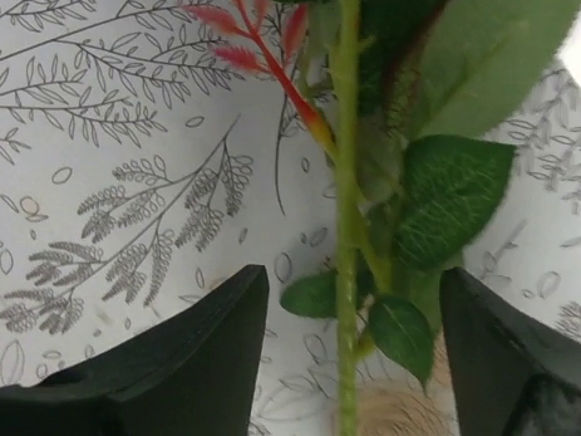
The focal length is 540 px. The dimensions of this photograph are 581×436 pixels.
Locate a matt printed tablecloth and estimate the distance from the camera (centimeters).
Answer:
(8, 216), 18.5 centimeters

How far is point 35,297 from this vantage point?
19.4 centimetres

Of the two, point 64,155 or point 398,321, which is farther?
point 64,155

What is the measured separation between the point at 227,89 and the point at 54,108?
5.4 centimetres

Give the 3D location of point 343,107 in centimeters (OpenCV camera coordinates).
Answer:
(1.4, -2.8, 13.8)

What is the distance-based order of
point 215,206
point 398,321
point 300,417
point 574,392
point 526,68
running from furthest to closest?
point 300,417 → point 215,206 → point 398,321 → point 526,68 → point 574,392

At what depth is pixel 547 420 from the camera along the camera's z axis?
0.065 metres

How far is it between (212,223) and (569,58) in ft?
0.363

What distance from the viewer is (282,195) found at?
16.1 centimetres

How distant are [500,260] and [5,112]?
0.153 metres

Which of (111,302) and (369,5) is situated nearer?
(369,5)

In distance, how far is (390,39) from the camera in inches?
5.22

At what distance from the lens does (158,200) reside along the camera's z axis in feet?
0.560

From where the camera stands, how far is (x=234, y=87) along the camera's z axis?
0.153 metres

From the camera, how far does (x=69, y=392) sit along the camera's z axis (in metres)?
0.067

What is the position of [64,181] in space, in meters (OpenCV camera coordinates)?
(-0.069, -0.011, 0.176)

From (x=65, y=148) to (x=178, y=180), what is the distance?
0.118 ft

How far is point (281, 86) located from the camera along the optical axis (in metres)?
0.150
